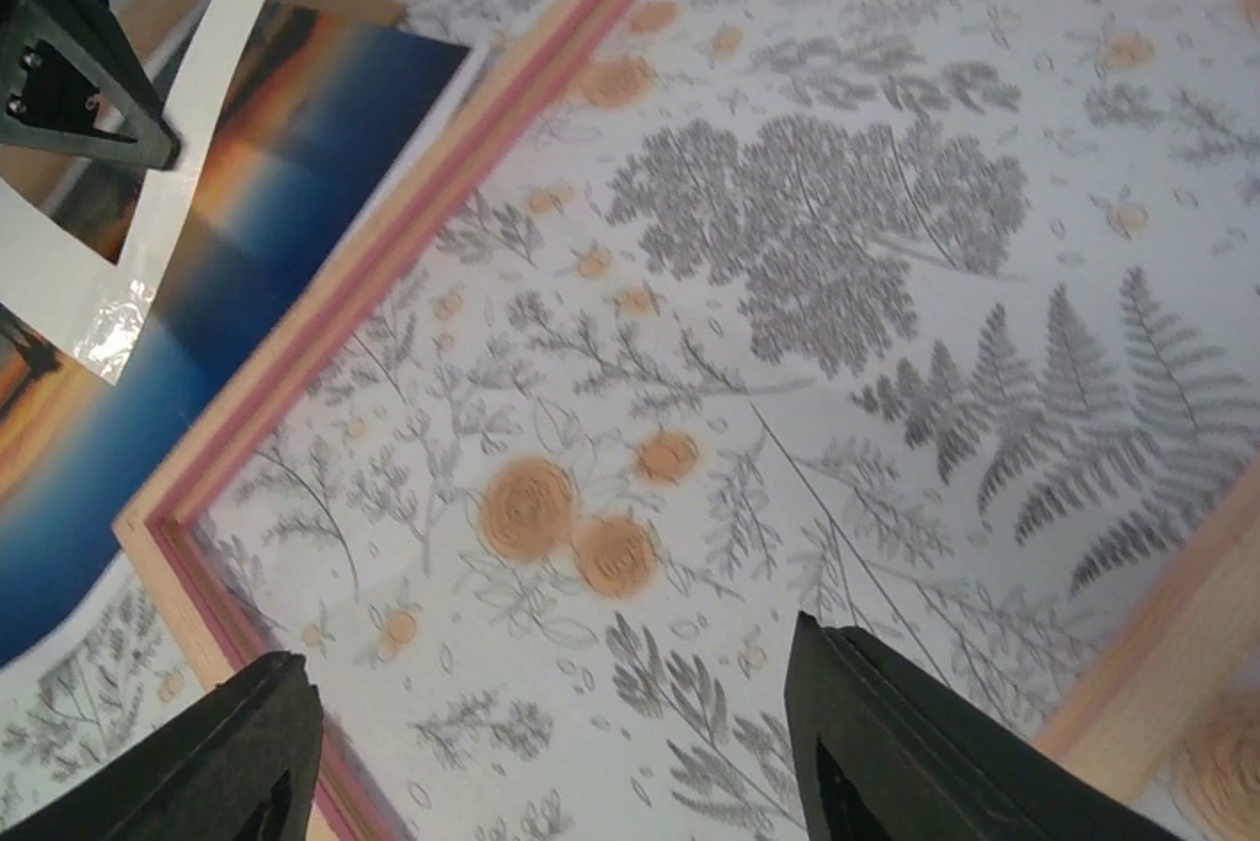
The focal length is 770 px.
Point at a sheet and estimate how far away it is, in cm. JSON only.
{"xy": [823, 344], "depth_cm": 26.2}
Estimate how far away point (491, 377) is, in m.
0.316
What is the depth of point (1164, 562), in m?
0.199
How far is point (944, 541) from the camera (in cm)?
22.3
